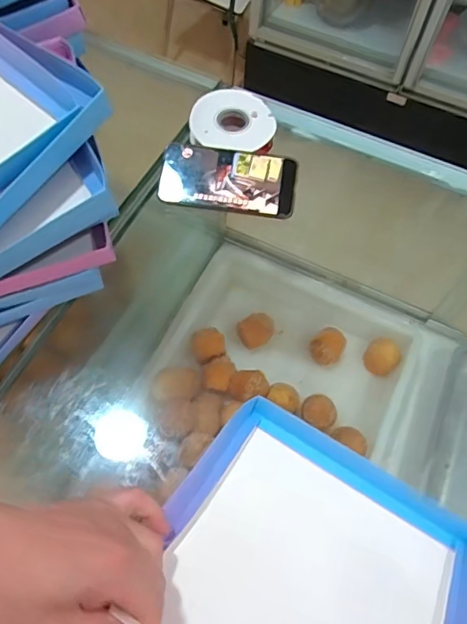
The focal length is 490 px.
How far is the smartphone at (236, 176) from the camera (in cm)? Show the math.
Edge pixels: (161, 172), (295, 189)
Physical size across the view ≈ 16.2 cm
Apparent size = √((295 − 161)² + (189 − 172)²) = 135 px
Distance from the camera = focal length × physical size ÷ apparent size = 490 × 16.2 ÷ 135 = 58.8 cm
